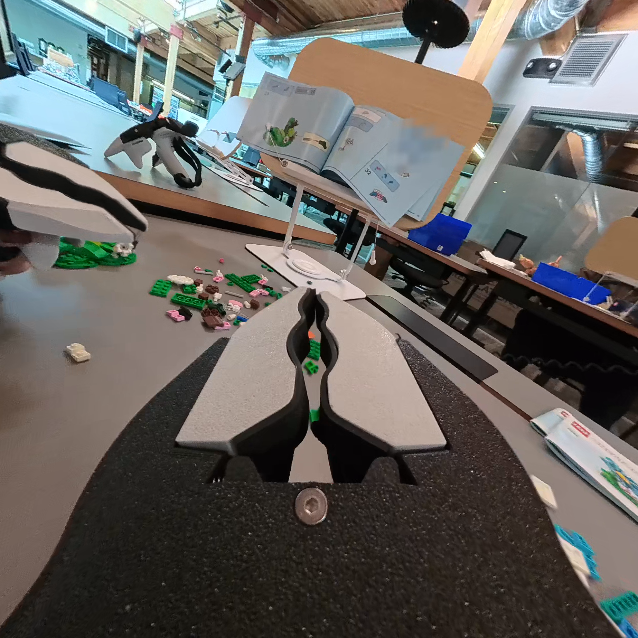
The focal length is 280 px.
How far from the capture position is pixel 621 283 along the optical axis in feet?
4.11

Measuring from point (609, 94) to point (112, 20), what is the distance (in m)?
7.40

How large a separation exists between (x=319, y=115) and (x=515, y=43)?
14.525 ft

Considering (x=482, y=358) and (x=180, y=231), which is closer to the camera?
(x=180, y=231)

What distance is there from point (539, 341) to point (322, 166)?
1.47 m

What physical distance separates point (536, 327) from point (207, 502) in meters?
1.78

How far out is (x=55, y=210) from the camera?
6.00 inches

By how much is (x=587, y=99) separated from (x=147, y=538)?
14.546 feet

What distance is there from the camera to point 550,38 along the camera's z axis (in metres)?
2.75

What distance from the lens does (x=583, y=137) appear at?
2.93 m

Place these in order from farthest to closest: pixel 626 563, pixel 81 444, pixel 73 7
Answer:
pixel 73 7
pixel 626 563
pixel 81 444

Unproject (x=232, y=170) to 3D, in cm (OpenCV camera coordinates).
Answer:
(-34.0, -58.1, 106.5)

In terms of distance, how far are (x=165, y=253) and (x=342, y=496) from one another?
1.378 ft

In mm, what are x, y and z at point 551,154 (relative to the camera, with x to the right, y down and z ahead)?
(2555, -1826, 3087)

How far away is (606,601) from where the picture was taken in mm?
186

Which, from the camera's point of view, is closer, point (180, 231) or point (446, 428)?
point (446, 428)

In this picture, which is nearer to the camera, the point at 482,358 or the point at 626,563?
the point at 626,563

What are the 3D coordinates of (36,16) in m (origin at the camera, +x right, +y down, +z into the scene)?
(-4.521, -4.831, 4.251)

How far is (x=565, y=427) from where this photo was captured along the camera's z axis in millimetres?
371

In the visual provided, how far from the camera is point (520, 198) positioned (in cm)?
326.1

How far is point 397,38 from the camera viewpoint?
10.787ft

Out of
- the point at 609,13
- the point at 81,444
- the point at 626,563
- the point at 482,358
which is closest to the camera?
the point at 81,444

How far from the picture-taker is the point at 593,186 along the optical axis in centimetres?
285.0
